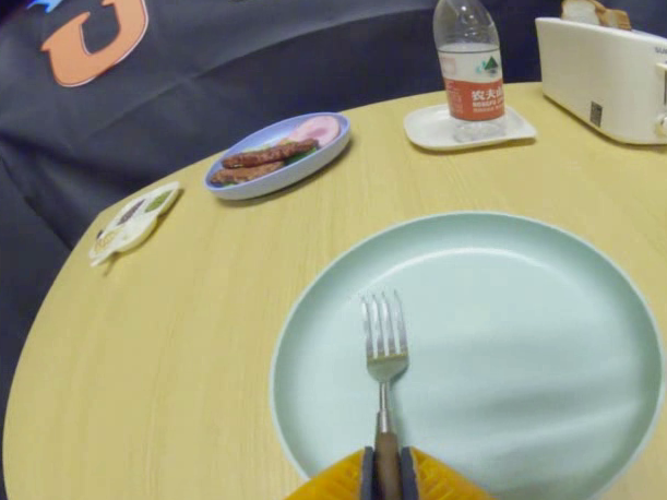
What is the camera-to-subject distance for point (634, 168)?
250 millimetres

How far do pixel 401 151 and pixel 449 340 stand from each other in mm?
285

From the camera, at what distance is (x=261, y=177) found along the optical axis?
1.259ft

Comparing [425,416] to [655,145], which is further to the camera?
[655,145]

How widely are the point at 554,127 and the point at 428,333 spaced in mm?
352

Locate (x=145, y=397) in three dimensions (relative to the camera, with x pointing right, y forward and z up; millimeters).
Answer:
(-164, 237, -129)

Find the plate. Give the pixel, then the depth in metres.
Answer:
[560, 263], 0.191 metres

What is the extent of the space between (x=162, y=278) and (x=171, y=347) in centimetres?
12.3

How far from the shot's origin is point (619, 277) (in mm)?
154

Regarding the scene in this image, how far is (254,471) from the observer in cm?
16.0

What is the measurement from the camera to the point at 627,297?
147 mm

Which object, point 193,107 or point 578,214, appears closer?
point 578,214

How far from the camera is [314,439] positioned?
15.5 cm

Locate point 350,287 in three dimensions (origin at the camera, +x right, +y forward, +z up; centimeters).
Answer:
(1.1, 23.0, -2.8)

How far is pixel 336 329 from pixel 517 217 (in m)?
0.146

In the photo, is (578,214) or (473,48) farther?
(473,48)

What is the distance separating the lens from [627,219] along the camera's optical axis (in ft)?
0.682

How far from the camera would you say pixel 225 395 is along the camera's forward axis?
0.212 m

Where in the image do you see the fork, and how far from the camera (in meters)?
[384,344], 0.196 meters
